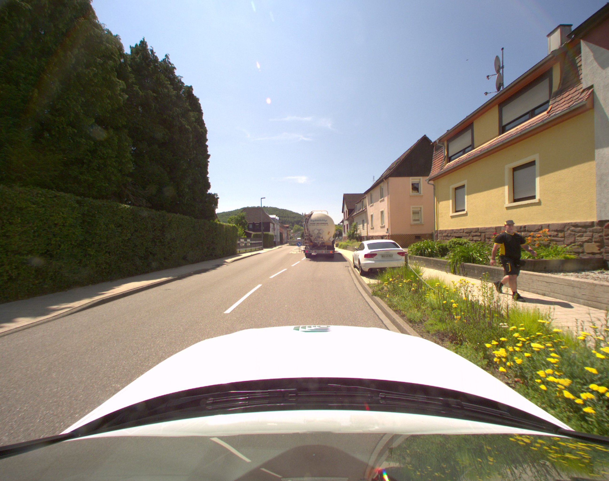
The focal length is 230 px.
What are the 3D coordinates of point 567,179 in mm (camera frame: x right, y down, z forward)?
(8137, -1861, 7173)

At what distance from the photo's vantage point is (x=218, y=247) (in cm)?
1768

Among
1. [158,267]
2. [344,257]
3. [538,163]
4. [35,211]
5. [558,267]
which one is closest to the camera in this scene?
[35,211]

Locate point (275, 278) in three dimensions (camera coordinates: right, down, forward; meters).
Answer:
(-1.34, 1.55, 9.06)

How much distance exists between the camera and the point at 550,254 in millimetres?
6529

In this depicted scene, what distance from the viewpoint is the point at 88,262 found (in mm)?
7224

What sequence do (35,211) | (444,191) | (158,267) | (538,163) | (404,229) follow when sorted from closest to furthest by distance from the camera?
(35,211)
(538,163)
(158,267)
(444,191)
(404,229)

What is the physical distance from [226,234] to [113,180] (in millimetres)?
10237

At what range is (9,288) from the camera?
534cm

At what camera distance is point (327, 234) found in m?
17.4

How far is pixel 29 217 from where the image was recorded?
563 centimetres

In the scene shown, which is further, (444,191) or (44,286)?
(444,191)

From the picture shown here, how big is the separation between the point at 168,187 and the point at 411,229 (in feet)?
67.7

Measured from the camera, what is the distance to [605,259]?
20.6 ft

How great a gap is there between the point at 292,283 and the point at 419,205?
19.2 metres

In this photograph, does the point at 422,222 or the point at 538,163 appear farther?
the point at 422,222

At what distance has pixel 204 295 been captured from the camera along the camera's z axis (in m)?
6.43

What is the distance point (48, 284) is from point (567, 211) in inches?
608

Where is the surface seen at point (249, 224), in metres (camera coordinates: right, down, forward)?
(-16.86, -4.01, 64.80)

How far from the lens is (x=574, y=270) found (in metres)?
6.20

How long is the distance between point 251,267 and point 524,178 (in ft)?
42.6

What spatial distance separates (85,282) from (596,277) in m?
13.9
